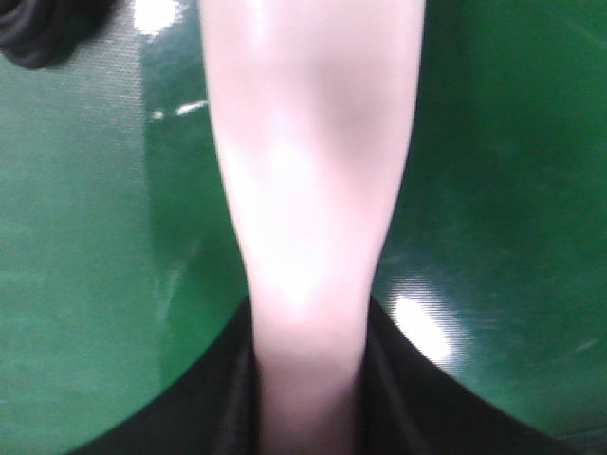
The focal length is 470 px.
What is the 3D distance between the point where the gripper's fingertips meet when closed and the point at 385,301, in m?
0.070

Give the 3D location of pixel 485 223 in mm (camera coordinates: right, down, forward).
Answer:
(64, 4, 168)

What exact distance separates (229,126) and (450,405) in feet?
0.202

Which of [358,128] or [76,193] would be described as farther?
[76,193]

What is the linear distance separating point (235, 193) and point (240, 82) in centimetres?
2.2

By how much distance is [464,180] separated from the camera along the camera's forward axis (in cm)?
16.0

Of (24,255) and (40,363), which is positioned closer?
(24,255)

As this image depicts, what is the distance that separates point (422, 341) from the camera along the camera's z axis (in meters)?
0.191

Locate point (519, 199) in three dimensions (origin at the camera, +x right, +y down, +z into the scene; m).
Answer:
(0.074, -0.005, 0.164)

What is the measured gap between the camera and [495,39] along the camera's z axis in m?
0.140

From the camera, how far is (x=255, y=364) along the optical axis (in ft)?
0.297

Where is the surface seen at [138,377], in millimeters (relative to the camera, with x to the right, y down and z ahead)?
(-69, 68, 195)

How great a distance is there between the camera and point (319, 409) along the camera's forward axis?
8.8 cm

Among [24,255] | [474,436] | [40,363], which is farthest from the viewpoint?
[40,363]

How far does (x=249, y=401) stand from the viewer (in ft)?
0.253

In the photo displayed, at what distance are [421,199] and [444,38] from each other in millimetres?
53

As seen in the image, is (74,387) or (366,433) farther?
(74,387)

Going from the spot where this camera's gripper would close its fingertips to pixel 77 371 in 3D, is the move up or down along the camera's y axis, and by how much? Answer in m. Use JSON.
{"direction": "down", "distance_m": 0.034}

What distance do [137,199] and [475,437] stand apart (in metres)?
0.131

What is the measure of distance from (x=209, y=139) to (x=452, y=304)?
11.2 centimetres

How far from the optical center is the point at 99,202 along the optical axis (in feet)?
0.529

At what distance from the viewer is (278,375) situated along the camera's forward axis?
88mm

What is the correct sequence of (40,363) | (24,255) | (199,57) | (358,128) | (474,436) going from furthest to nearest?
1. (40,363)
2. (24,255)
3. (199,57)
4. (358,128)
5. (474,436)

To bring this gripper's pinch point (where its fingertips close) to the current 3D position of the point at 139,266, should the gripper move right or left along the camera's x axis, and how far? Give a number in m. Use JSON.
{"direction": "left", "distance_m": 0.061}

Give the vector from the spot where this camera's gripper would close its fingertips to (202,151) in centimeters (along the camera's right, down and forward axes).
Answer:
(-3.4, -5.0, 3.4)

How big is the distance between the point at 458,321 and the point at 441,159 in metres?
0.070

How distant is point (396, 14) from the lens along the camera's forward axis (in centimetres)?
8.4
